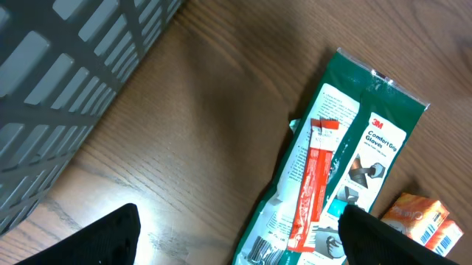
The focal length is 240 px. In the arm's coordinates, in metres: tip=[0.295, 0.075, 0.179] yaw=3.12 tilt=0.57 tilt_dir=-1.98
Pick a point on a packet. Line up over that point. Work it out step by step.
Packet: at (448, 234)
Where the gripper would land: (197, 172)
Gap right in the image ≈ 0.297 m
Gap up in the image ≈ -0.074 m
Image right, in the arm's axes = (cos(yaw), sin(yaw)) = (cos(3.12), sin(3.12)) = (-1.000, 0.022)
Image up, in the arm's axes = (-sin(yaw), cos(yaw)) = (-0.022, -1.000)
Move = gap right · image right + gap up · image up = 0.297 · (-1.000, 0.022) + (-0.074) · (-0.022, -1.000) = (-0.295, 0.081) m
Goal = tip + move = (0.295, 0.075) + (-0.295, 0.081) = (0.000, 0.156) m
Distance to move = √((-0.295)² + 0.081²) = 0.306 m
Lined up before the move (within 0.02 m)? 0.306 ≥ 0.02, so no
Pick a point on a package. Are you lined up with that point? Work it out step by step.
Package: at (359, 99)
Where the gripper would land: (197, 172)
Gap right in the image ≈ 0.178 m
Gap up in the image ≈ 0.086 m
Image right, in the arm's axes = (cos(yaw), sin(yaw)) = (cos(3.12), sin(3.12)) = (-1.000, 0.022)
Image up, in the arm's axes = (-sin(yaw), cos(yaw)) = (-0.022, -1.000)
Move = gap right · image right + gap up · image up = 0.178 · (-1.000, 0.022) + 0.086 · (-0.022, -1.000) = (-0.180, -0.082) m
Goal = tip + move = (0.295, 0.075) + (-0.180, -0.082) = (0.115, -0.007) m
Distance to move = √((-0.180)² + (-0.082)²) = 0.198 m
Lined up (within 0.02 m)? 0.198 ≥ 0.02, so no
